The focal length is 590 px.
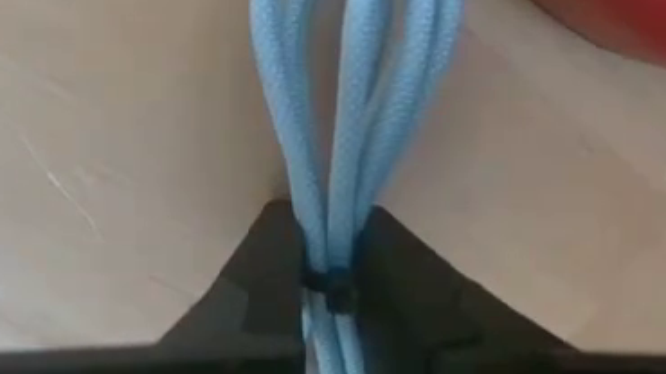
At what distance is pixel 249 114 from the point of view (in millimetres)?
101

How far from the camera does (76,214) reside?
102mm

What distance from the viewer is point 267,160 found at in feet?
0.347

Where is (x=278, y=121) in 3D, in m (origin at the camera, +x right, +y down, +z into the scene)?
(-0.009, -0.011, 0.095)

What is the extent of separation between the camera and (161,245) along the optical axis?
0.354ft

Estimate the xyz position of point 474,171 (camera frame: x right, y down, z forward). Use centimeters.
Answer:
(2.7, -0.3, 11.7)

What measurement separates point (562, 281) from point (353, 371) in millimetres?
61

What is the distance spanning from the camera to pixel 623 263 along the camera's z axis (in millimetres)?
136

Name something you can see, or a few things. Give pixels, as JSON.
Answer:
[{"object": "folded pale blue cord", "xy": [353, 83]}]

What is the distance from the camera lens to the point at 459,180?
0.117 m

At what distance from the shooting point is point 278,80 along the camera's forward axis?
92 millimetres

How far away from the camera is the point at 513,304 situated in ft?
0.439

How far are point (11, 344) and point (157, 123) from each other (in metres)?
0.053

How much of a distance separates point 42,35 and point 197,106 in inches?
1.08

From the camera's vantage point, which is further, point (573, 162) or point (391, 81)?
point (573, 162)

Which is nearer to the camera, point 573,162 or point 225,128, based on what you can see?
point 225,128

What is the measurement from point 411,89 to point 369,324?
0.118 feet
